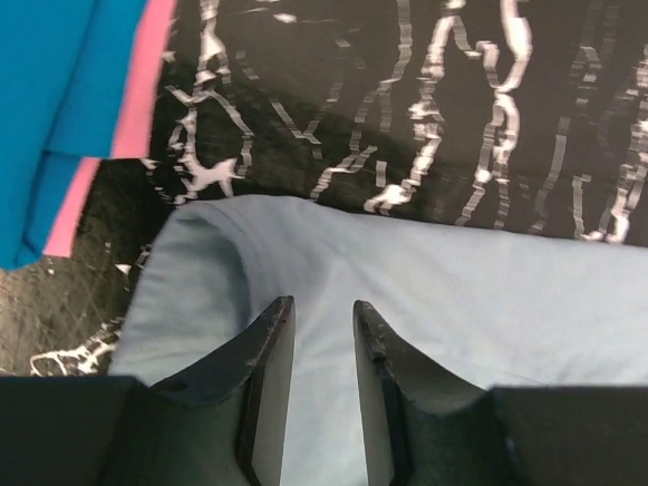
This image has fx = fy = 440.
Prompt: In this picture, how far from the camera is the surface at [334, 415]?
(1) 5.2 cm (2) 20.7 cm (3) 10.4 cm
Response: (2)

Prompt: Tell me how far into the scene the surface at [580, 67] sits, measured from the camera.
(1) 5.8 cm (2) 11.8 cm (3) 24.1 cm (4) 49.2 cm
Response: (3)

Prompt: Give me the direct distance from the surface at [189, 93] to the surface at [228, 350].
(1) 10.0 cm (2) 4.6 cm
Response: (1)

